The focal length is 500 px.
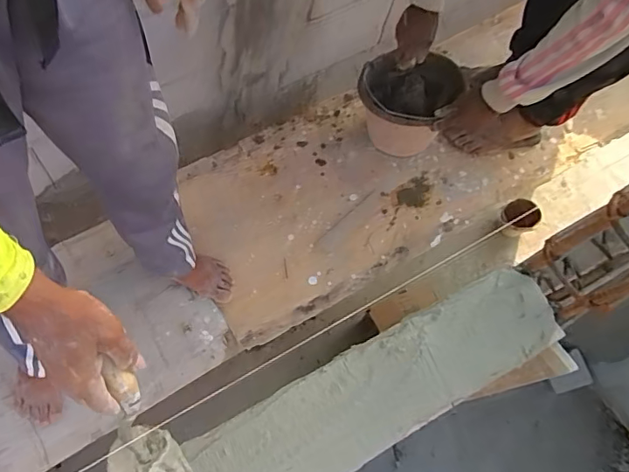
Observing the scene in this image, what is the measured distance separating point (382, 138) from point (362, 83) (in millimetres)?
169

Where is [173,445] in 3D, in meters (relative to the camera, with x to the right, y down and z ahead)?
(-0.145, 0.215, 0.476)

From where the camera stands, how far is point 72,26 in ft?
1.598

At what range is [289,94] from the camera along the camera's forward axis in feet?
5.323

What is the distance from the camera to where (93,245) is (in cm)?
109.1

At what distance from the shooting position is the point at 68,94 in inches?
21.68

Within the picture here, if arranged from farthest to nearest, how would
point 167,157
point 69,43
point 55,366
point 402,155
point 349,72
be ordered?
1. point 349,72
2. point 402,155
3. point 167,157
4. point 69,43
5. point 55,366

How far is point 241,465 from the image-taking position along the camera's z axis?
1.584 ft

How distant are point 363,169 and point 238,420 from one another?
88.5 centimetres

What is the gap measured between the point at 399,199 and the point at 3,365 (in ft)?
3.218

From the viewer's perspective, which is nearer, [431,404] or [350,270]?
[431,404]

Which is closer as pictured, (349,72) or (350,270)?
(350,270)

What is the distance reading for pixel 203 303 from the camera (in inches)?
41.83

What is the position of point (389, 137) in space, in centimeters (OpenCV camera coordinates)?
(18.3, -24.7, 134.8)

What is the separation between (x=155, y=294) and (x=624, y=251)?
0.884 metres

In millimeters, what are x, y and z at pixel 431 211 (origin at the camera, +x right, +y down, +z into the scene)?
(275, -55, 1273)

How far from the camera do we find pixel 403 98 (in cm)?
126.5

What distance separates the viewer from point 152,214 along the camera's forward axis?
2.651 feet

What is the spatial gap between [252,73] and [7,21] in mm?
994

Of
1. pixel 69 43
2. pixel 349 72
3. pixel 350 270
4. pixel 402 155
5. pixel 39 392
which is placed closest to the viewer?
pixel 69 43

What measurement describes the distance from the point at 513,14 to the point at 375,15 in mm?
402

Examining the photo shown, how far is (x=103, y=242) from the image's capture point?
1094mm

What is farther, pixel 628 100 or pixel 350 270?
pixel 628 100
